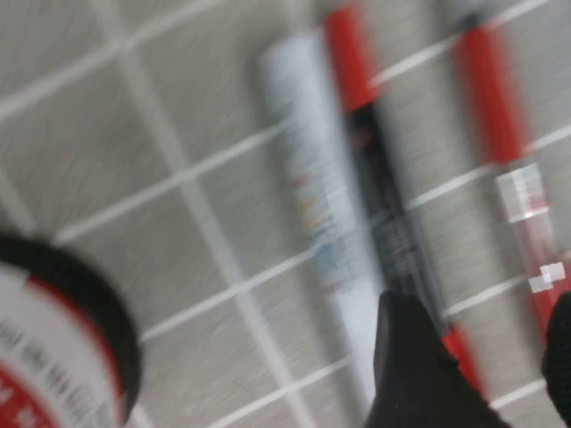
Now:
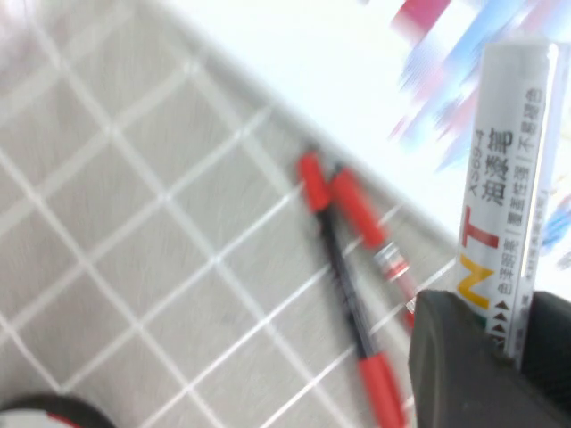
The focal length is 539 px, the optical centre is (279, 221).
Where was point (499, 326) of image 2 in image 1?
moved
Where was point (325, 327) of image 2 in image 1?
[476, 248]
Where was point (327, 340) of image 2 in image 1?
[474, 267]
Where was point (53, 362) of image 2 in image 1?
[46, 198]
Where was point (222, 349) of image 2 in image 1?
[312, 243]
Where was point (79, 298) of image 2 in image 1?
[104, 105]
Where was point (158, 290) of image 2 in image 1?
[235, 125]
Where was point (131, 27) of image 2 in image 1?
out of view
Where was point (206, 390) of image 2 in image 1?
[273, 294]
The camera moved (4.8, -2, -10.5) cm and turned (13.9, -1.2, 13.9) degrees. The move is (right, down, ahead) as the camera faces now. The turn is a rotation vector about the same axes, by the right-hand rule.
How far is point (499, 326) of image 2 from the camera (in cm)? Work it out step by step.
Match in image 1: it moved, so can't triangulate
Depth ≈ 10.6 cm
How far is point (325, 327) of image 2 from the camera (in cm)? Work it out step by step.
Match in image 1: (476, 248)
Lens distortion: small
Corrected for the turn = (476, 248) rotated by (-13.9, 1.2, -13.9) degrees = (512, 330)
Shift in x = 512 - 325 = 187 px
Pixels from centre = 512 - 279 = 233 px
Depth = (focal length · move right - pixels from centre · move ahead) / shift = (539 · 4.8 - 233 · (-10.5)) / 187 = (2587.2 - (-2446.5)) / 187 = 5033.7 / 187 = 26.9 cm
